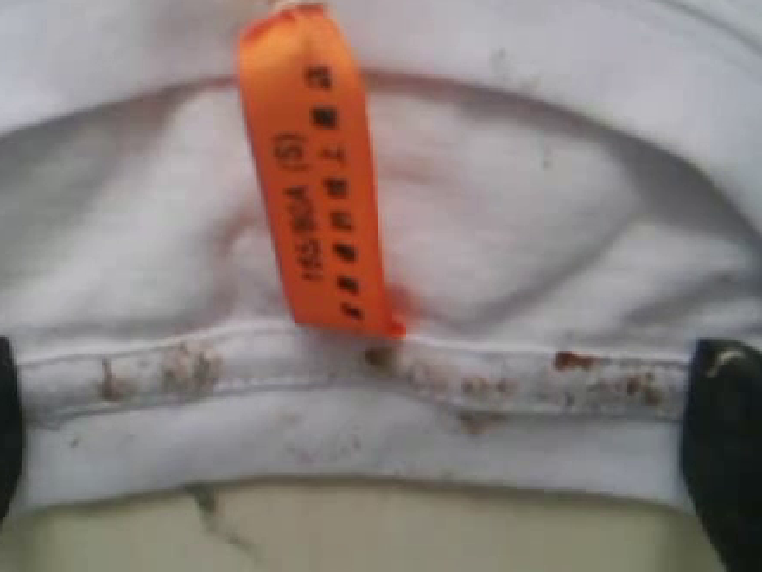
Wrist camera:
Query: Before I do anything, I need to know how wide the orange neck tag is. (in cm) Number only.
Result: 1.4
Query: Estimate the distance between the camera and the orange neck tag. (in cm) Number only.
Result: 9.6
